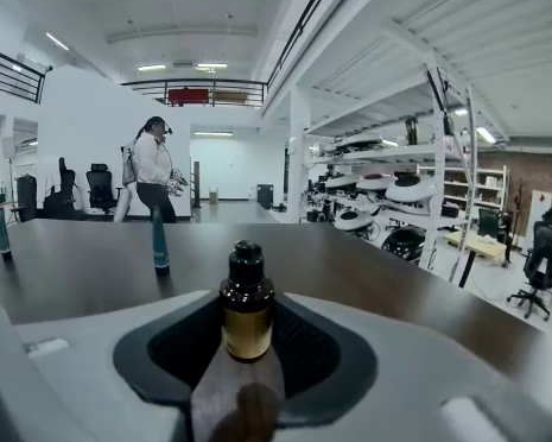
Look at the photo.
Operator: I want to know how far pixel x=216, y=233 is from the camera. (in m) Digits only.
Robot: 0.48
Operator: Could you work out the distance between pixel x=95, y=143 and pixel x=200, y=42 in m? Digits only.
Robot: 5.32
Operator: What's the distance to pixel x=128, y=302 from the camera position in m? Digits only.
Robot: 0.17
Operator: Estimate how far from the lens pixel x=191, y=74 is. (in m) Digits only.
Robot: 5.52
